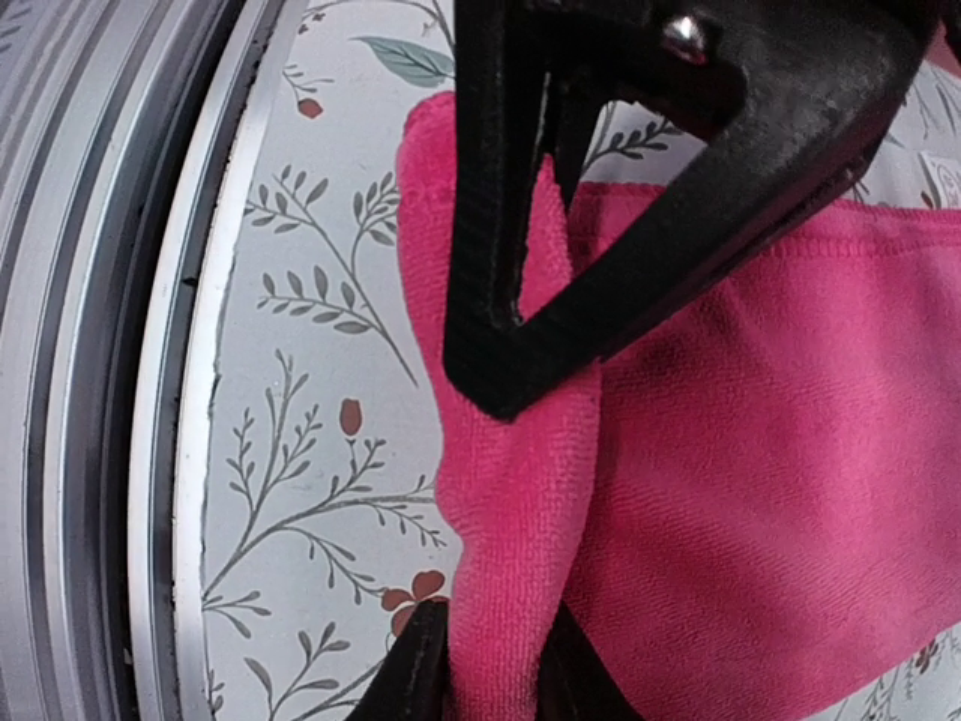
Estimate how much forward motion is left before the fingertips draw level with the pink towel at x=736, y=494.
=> 27 millimetres
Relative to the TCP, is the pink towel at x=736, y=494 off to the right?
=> Yep
